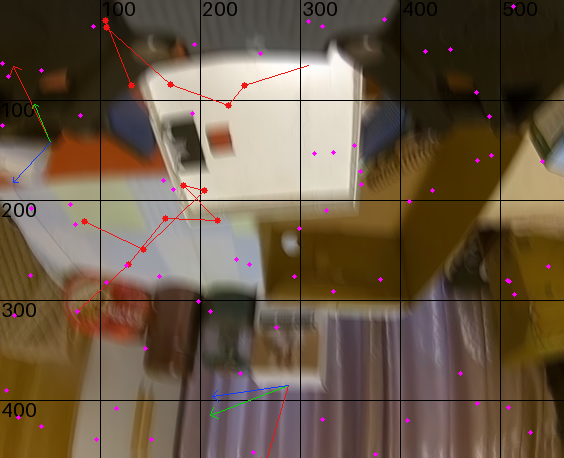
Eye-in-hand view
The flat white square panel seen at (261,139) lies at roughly 16 cm from the camera.
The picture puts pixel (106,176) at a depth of 48 cm.
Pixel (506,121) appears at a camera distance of 8 cm.
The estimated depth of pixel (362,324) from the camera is 159 cm.
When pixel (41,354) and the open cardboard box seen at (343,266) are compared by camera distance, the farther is pixel (41,354).
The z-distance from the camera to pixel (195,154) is 16 cm.
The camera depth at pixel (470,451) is 124 cm.
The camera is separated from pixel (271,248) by 54 cm.
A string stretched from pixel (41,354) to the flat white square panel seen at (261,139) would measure 89 cm.
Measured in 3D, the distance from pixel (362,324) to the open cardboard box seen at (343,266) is 117 cm.
